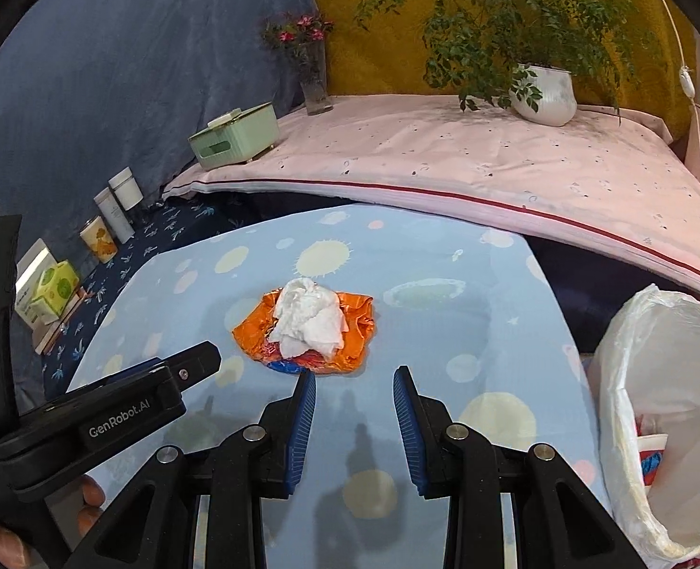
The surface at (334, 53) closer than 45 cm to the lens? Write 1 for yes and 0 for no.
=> 0
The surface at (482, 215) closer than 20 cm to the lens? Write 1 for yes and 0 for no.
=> 0
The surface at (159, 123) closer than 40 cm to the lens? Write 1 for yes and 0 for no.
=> 0
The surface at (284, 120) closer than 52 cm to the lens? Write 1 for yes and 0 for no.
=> 0
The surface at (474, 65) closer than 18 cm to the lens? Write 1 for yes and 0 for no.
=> 0
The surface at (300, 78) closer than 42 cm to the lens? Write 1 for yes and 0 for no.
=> 0
